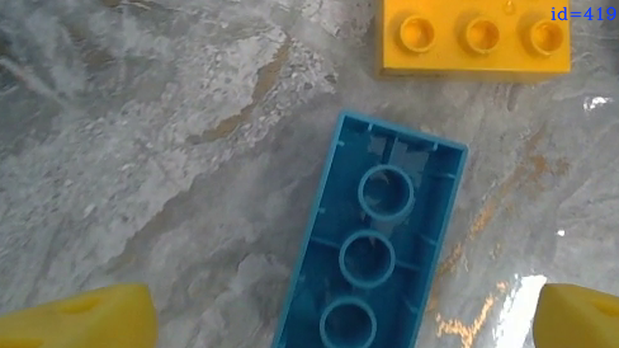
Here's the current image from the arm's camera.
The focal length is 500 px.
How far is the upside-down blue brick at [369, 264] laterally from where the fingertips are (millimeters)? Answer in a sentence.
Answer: The lateral shift required before the jaws line up with the upside-down blue brick at [369, 264] is 6 millimetres to the right.
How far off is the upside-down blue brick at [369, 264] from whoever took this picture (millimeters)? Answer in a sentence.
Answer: The image puts the upside-down blue brick at [369, 264] at a depth of 119 millimetres.
